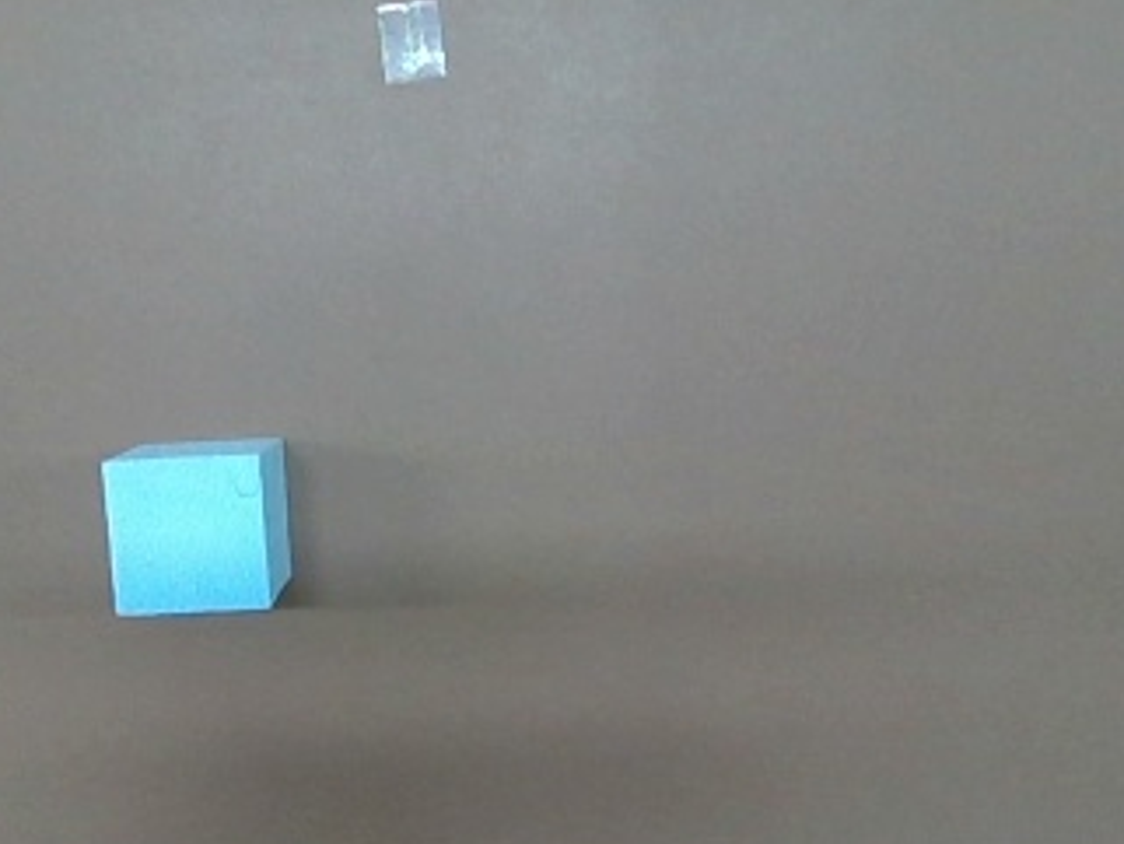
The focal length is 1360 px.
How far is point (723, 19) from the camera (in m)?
0.532
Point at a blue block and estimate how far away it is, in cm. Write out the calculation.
Location: (194, 530)
Opposite edges: (192, 442), (202, 614)
Apparent size = sqrt((202 - 192)^2 + (614 - 442)^2) = 172 px
True size: about 6.7 cm
Distance = focal length * true size / apparent size = 1360 * 6.7 / 172 = 53.0 cm
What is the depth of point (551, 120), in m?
0.542
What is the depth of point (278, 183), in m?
0.551
